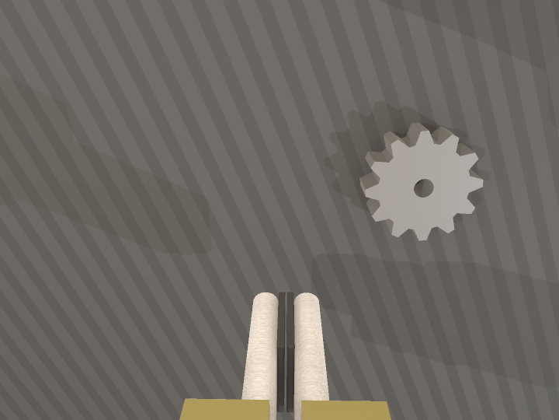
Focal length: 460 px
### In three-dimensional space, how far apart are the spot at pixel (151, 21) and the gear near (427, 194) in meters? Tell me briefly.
I get 0.107 m.

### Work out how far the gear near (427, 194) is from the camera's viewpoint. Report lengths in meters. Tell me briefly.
0.157 m or so.

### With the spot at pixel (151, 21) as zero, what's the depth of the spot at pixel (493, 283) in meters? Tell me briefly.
Looks like 0.035 m.

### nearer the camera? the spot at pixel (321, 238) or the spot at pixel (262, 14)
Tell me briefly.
That would be the spot at pixel (262, 14).

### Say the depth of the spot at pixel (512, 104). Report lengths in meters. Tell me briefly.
0.157 m, roughly.

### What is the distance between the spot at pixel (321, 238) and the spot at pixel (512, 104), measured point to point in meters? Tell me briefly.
I'd say 0.081 m.

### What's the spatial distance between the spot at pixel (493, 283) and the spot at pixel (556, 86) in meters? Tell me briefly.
Roughly 0.076 m.

